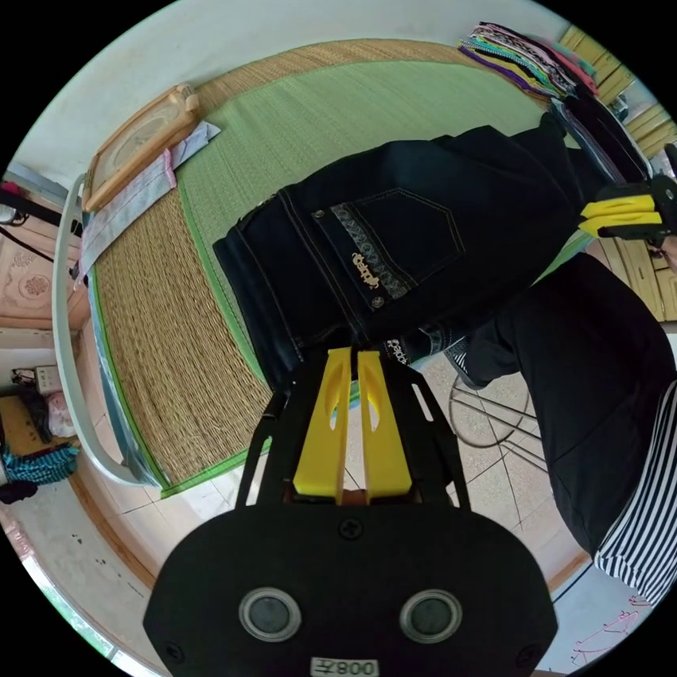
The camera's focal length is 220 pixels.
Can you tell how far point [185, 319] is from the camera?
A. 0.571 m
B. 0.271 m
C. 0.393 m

B. 0.271 m

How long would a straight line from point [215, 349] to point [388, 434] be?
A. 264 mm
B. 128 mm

A. 264 mm

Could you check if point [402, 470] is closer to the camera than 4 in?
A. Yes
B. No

A. Yes

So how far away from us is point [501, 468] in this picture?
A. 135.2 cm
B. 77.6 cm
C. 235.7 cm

B. 77.6 cm

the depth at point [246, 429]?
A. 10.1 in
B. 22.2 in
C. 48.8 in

A. 10.1 in

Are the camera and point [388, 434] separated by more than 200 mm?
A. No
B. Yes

A. No

